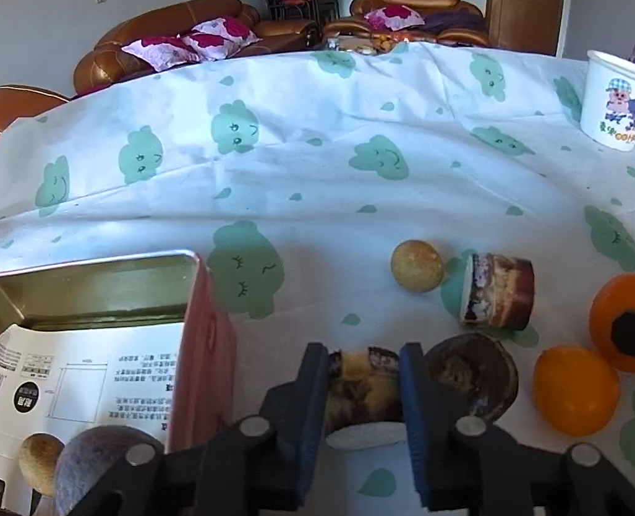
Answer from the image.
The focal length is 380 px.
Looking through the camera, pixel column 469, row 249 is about 21 centimeters away.
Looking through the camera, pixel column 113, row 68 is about 191 centimeters away.
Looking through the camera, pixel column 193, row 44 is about 221 centimeters away.
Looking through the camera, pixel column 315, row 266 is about 20 centimeters away.
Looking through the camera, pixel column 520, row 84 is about 36 centimeters away.
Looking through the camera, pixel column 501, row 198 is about 24 centimeters away.
